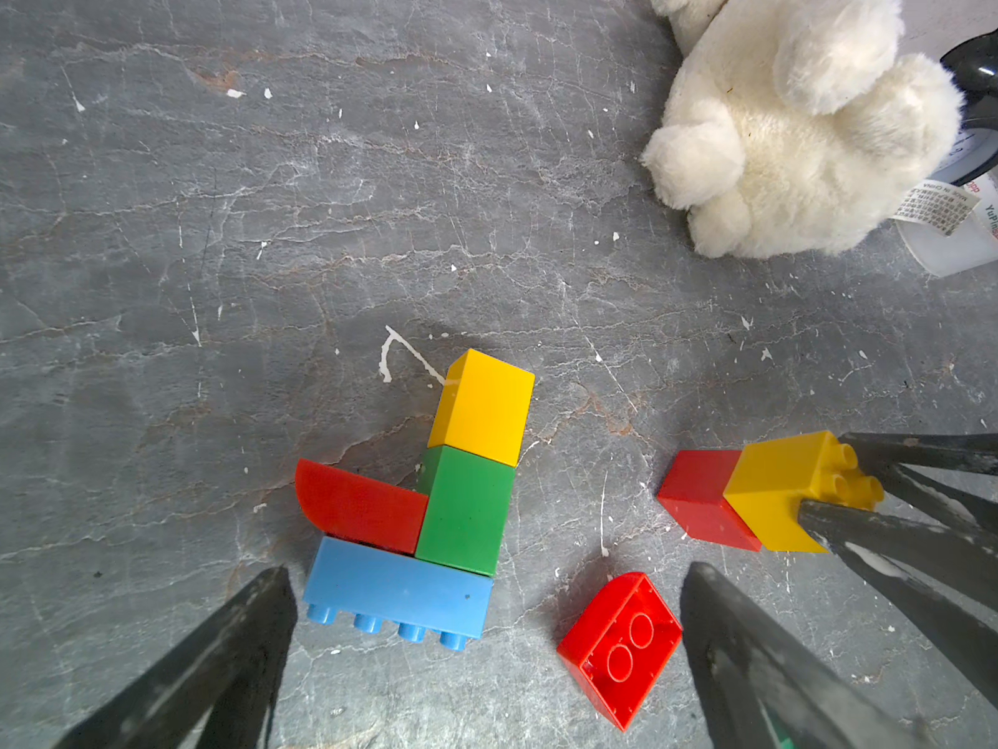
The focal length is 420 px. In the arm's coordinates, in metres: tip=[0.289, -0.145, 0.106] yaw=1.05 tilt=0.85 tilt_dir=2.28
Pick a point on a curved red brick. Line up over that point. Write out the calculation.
Curved red brick: at (355, 503)
Where the gripper would land: (425, 562)
Offset right in the image ≈ -0.026 m
Offset up in the image ≈ 0.020 m
Image right, in the arm's axes = (cos(yaw), sin(yaw)) = (cos(1.05), sin(1.05)) = (0.498, 0.867)
Image up, in the arm's axes = (-sin(yaw), cos(yaw)) = (-0.867, 0.498)
Move = offset right × image right + offset up × image up = -0.026 × (0.498, 0.867) + 0.020 × (-0.867, 0.498) = (-0.030, -0.013) m
Target = tip + move = (0.289, -0.145) + (-0.030, -0.013) = (0.259, -0.158) m
Length of the move = √((-0.030)² + (-0.013)²) = 0.033 m
Already lined up (within 0.02 m)? 0.033 ≥ 0.02, so no
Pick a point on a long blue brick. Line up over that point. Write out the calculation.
Long blue brick: at (401, 587)
Where the gripper would land: (425, 562)
Offset right in the image ≈ -0.008 m
Offset up in the image ≈ -0.007 m
Image right, in the arm's axes = (cos(yaw), sin(yaw)) = (cos(1.05), sin(1.05)) = (0.498, 0.867)
Image up, in the arm's axes = (-sin(yaw), cos(yaw)) = (-0.867, 0.498)
Move = offset right × image right + offset up × image up = -0.008 × (0.498, 0.867) + (-0.007) × (-0.867, 0.498) = (0.002, -0.010) m
Target = tip + move = (0.289, -0.145) + (0.002, -0.010) = (0.291, -0.155) m
Length of the move = √(0.002² + (-0.010)²) = 0.010 m
Already lined up (within 0.02 m)? 0.010 < 0.02, so yes
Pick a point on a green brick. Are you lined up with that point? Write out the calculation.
Green brick: at (463, 512)
Where the gripper would land: (425, 562)
Offset right in the image ≈ 0.014 m
Offset up in the image ≈ 0.016 m
Image right, in the arm's axes = (cos(yaw), sin(yaw)) = (cos(1.05), sin(1.05)) = (0.498, 0.867)
Image up, in the arm's axes = (-sin(yaw), cos(yaw)) = (-0.867, 0.498)
Move = offset right × image right + offset up × image up = 0.014 × (0.498, 0.867) + 0.016 × (-0.867, 0.498) = (-0.007, 0.020) m
Target = tip + move = (0.289, -0.145) + (-0.007, 0.020) = (0.282, -0.125) m
Length of the move = √((-0.007)² + 0.020²) = 0.021 m
Lined up (within 0.02 m)? 0.021 ≥ 0.02, so no
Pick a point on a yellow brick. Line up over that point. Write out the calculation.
Yellow brick: at (485, 404)
Where the gripper would land: (425, 562)
Offset right in the image ≈ 0.022 m
Offset up in the image ≈ 0.055 m
Image right, in the arm's axes = (cos(yaw), sin(yaw)) = (cos(1.05), sin(1.05)) = (0.498, 0.867)
Image up, in the arm's axes = (-sin(yaw), cos(yaw)) = (-0.867, 0.498)
Move = offset right × image right + offset up × image up = 0.022 × (0.498, 0.867) + 0.055 × (-0.867, 0.498) = (-0.037, 0.046) m
Target = tip + move = (0.289, -0.145) + (-0.037, 0.046) = (0.252, -0.099) m
Length of the move = √((-0.037)² + 0.046²) = 0.059 m
Already lined up (within 0.02 m)? 0.059 ≥ 0.02, so no
